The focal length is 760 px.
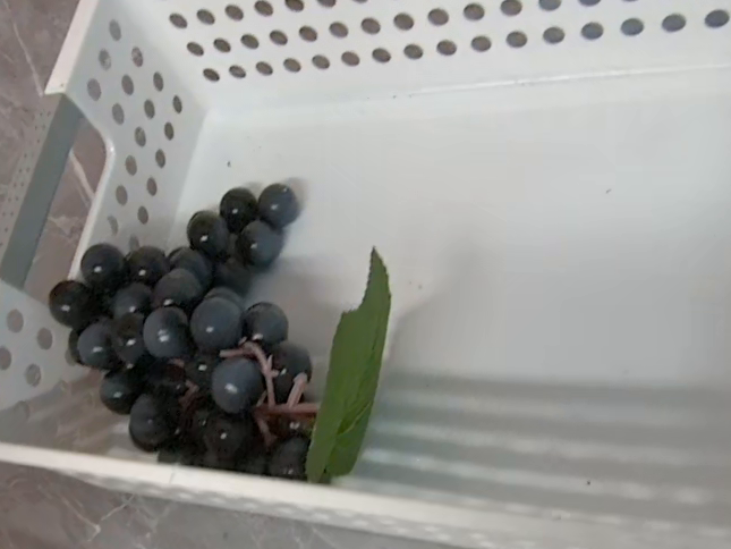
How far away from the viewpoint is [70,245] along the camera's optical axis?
1.110 feet

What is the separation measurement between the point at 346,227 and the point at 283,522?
4.93 inches

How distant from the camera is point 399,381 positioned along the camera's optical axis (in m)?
0.31

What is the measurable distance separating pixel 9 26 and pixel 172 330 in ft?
1.09

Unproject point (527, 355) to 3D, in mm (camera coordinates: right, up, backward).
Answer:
(61, -31, -294)

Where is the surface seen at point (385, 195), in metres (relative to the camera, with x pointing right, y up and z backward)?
(0.008, 0.030, -0.351)

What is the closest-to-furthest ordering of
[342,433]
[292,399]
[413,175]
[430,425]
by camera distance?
1. [342,433]
2. [292,399]
3. [430,425]
4. [413,175]

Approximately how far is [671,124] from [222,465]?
0.709 ft

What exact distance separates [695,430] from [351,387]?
11.9 centimetres

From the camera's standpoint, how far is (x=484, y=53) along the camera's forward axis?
347 mm

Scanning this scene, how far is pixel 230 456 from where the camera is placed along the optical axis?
271 millimetres

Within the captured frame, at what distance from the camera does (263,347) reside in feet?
0.91

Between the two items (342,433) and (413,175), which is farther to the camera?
(413,175)

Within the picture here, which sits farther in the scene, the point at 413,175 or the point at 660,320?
the point at 413,175

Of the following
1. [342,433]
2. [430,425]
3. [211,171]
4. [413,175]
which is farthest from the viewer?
[211,171]

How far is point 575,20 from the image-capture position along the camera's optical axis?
0.32m

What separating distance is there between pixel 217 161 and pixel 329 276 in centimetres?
9.5

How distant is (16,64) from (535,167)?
34.3cm

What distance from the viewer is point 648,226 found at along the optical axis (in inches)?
11.94

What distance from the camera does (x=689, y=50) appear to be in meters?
0.32

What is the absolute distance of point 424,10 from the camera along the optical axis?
33.4 centimetres

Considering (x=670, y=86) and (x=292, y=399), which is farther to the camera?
(x=670, y=86)

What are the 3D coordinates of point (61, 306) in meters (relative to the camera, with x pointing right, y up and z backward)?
(-0.122, -0.014, -0.301)
